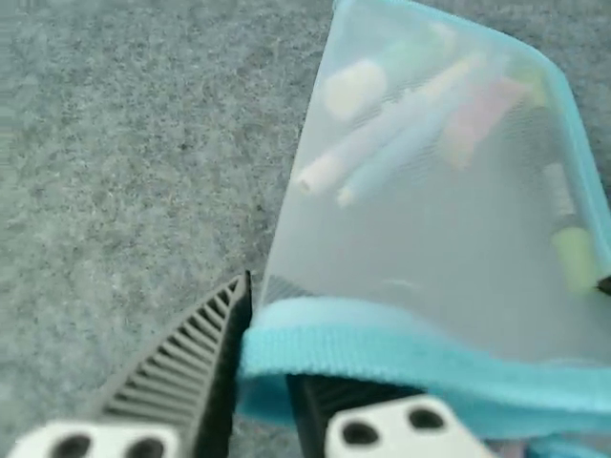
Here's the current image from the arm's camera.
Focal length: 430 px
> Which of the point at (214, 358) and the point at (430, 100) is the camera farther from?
the point at (430, 100)
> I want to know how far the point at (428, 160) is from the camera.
18.5 cm
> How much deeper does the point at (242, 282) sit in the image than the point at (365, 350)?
3.1 cm
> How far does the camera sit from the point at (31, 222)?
21.6 cm
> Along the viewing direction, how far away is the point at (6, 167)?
22.9 cm
